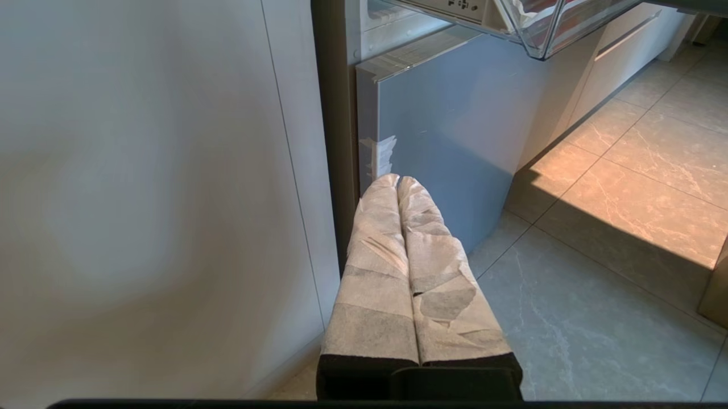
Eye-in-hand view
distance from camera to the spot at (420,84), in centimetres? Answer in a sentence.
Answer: The z-distance from the camera to the spot at (420,84) is 54.9 cm.
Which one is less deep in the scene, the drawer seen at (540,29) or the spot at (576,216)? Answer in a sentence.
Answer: Of the drawer seen at (540,29) and the spot at (576,216), nearest the camera position is the drawer seen at (540,29).
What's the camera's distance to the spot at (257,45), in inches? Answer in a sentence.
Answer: Looking through the camera, the spot at (257,45) is about 16.6 in away.
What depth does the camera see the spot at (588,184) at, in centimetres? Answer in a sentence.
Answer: From the lens, the spot at (588,184) is about 148.6 cm away.
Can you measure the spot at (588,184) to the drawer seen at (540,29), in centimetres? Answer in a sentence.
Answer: The drawer seen at (540,29) lies at a distance from the spot at (588,184) of about 131.4 cm.
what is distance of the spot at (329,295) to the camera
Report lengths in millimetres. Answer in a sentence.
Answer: The spot at (329,295) appears at a camera distance of 863 mm.
